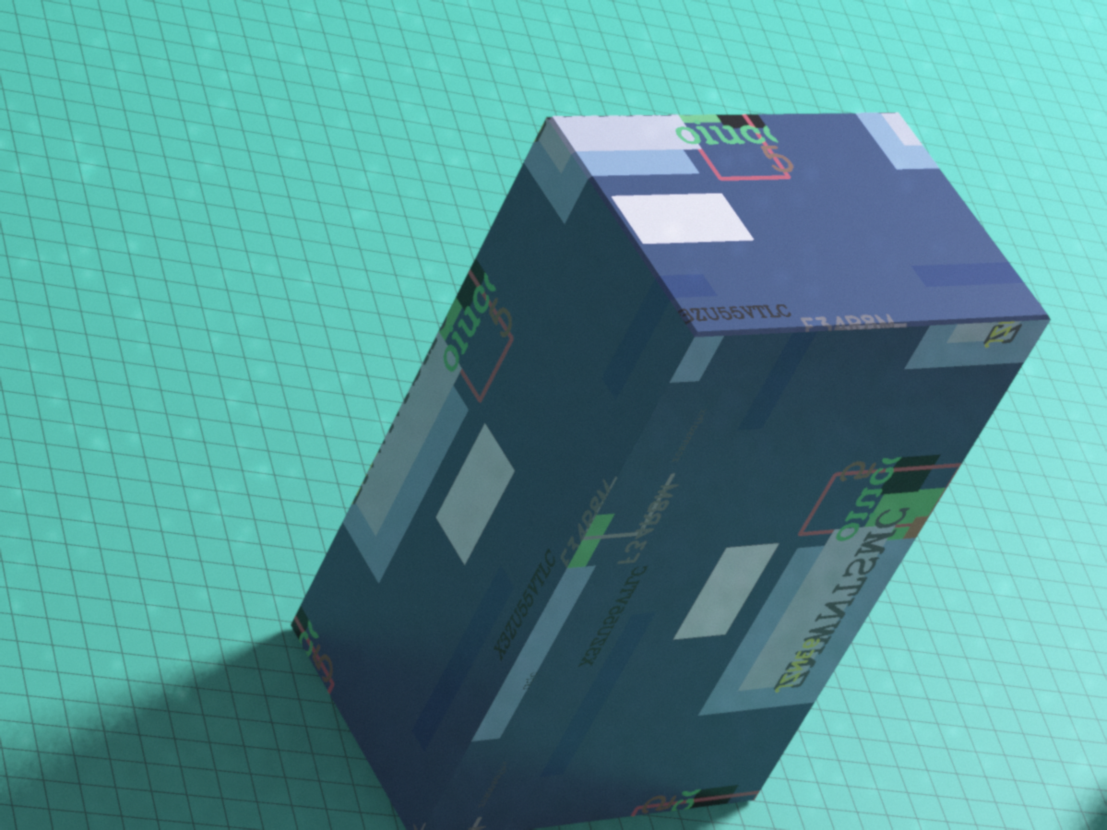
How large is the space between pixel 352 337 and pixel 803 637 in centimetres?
17.0

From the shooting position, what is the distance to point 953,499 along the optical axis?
3.710 ft

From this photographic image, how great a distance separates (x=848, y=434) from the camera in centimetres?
91.6

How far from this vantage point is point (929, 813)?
3.389 feet

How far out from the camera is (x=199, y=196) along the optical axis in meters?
1.099

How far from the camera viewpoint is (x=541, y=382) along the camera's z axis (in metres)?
0.907

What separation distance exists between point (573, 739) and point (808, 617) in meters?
0.059

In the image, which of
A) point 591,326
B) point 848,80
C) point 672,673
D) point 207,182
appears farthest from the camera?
point 848,80

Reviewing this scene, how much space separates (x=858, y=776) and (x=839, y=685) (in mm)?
30

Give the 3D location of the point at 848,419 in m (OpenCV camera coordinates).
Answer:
(0.062, 0.001, 0.911)

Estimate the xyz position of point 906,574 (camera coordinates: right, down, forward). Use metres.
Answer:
(0.089, 0.040, 1.099)

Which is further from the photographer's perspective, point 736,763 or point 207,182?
point 207,182

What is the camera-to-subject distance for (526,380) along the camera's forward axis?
912 millimetres

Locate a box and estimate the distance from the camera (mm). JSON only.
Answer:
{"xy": [660, 464], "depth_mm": 891}

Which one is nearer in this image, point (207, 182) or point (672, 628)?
point (672, 628)

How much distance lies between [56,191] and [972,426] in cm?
26.3

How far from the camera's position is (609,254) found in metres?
0.886

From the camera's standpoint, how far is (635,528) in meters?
0.904
